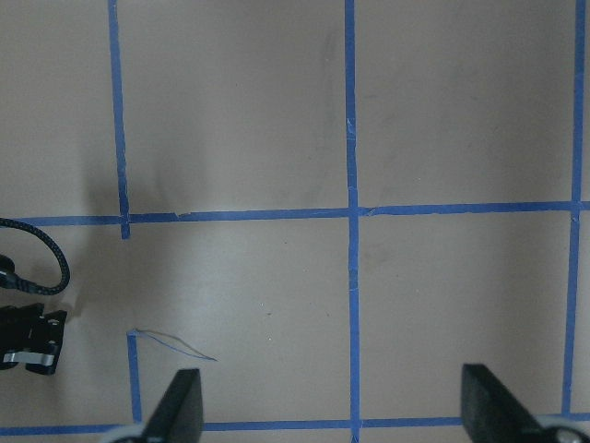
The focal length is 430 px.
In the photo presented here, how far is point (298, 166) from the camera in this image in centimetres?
45.4

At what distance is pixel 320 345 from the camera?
47.6 centimetres

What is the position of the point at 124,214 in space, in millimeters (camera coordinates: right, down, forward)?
(-185, -7, 461)

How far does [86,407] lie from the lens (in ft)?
1.595

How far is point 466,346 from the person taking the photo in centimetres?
47.5

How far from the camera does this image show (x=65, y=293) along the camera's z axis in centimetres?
47.2

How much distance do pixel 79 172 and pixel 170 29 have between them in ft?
0.580

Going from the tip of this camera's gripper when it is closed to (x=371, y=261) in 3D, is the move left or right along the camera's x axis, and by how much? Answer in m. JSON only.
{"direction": "right", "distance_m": 0.069}

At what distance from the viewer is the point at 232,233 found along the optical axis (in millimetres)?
462

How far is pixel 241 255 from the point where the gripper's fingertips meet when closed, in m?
0.314

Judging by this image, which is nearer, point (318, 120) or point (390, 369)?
point (318, 120)

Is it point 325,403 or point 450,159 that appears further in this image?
point 325,403

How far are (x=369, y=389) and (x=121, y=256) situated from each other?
31.2 cm

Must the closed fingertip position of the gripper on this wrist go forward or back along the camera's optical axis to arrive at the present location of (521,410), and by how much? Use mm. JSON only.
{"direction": "back", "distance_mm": 47}

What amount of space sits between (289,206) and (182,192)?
115mm

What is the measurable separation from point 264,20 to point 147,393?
423 mm

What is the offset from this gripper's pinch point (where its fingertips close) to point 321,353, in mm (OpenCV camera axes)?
(15, 88, 317)

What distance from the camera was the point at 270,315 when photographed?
0.472 m

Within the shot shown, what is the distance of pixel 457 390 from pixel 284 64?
40.3 cm

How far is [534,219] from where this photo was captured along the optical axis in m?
0.458

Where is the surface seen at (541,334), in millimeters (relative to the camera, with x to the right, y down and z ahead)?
(270, 125, 473)

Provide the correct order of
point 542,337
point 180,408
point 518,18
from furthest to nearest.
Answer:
point 542,337 > point 518,18 > point 180,408

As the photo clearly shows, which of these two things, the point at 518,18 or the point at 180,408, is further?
the point at 518,18

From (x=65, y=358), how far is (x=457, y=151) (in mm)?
485

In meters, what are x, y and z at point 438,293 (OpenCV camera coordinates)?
(0.154, 0.078, 0.468)

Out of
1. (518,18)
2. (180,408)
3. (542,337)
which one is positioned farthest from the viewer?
(542,337)

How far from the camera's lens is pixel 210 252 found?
465 mm
